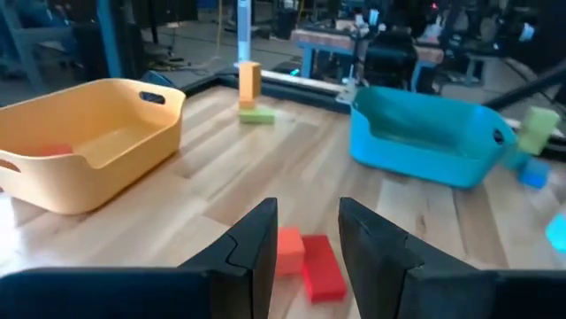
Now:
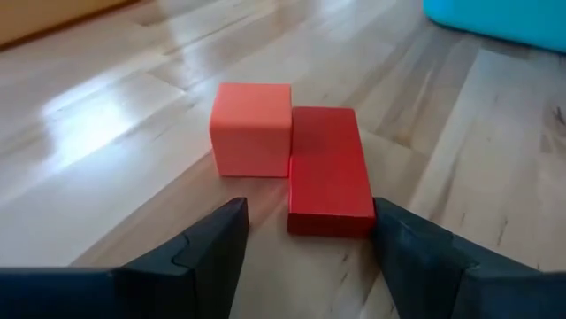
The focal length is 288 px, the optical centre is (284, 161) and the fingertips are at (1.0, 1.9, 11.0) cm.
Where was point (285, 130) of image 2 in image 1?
[301, 254]
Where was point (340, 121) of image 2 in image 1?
[322, 242]
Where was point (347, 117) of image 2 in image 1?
[324, 240]
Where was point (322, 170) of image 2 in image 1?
[317, 270]
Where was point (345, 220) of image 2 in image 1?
[332, 293]
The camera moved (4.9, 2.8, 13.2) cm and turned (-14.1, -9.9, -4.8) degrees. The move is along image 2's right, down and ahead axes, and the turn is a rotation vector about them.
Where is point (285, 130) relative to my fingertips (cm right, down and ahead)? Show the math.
Same point in image 1: (301, 254)
Lens distortion: small
Without the rotation = (301, 254) rotated by (14.1, 9.9, 4.8) degrees = (345, 184)
Shift in x = 345 - 285 = 60 px
Pixels from centre = 345 - 284 = 61 px
Depth = (focal length * move right - pixels from centre * move ahead) / shift = (288 * 4.9 - 61 * 13.2) / 60 = (1411.2 - 805.2) / 60 = 606 / 60 = 10.1 cm
Right of the camera = (x - centre x) * depth / focal length = (285 - 284) * 10.1 / 288 = 0.0 cm
Down from the camera = (y - centre y) * depth / focal length = (130 - 161) * 10.1 / 288 = -1.1 cm
From the fingertips = (right, down, depth) - fingertips = (0.0, -1.1, 10.1) - (1.0, 1.9, 11.0) = (-1.0, -3.0, -0.9) cm
Between the fingers? no
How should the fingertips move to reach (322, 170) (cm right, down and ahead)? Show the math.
Same point in image 1: (317, 270)
Lens distortion: small
Without the rotation = (317, 270) rotated by (14.1, 9.9, 4.8) degrees = (359, 201)
Shift in x = 359 - 322 = 37 px
Pixels from centre = 359 - 284 = 75 px
Depth = (focal length * move right - pixels from centre * move ahead) / shift = (288 * 4.9 - 75 * 13.2) / 37 = (1411.2 - 990) / 37 = 421.2 / 37 = 11.4 cm
Right of the camera = (x - centre x) * depth / focal length = (322 - 284) * 11.4 / 288 = 1.5 cm
Down from the camera = (y - centre y) * depth / focal length = (170 - 161) * 11.4 / 288 = 0.4 cm
From the fingertips = (right, down, depth) - fingertips = (1.5, 0.4, 11.4) - (1.0, 1.9, 11.0) = (0.5, -1.5, 0.4) cm
Between the fingers? maybe
